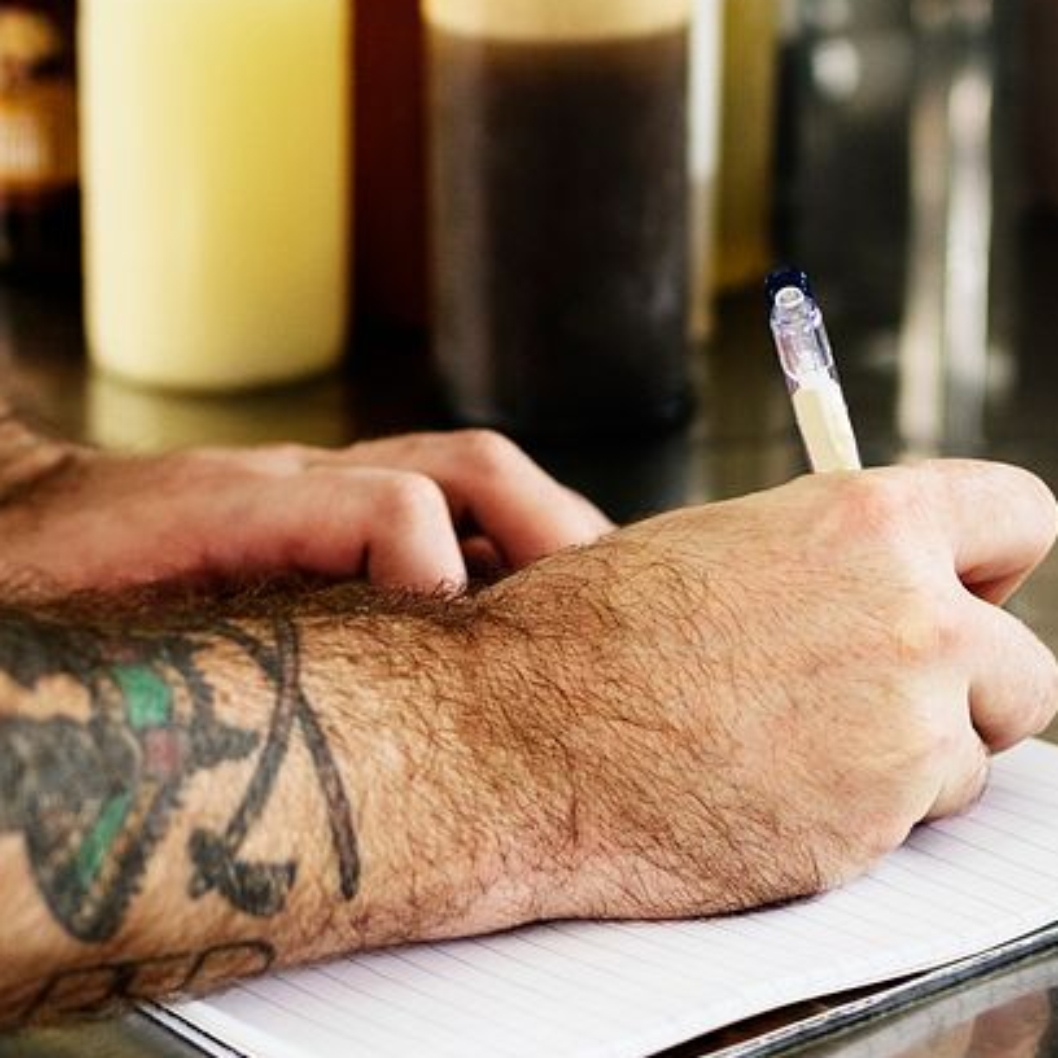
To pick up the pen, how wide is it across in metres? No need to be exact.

around 0.01 m

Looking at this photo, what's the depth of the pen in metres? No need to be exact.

around 0.92 m

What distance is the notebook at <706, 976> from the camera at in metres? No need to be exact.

around 0.84 m

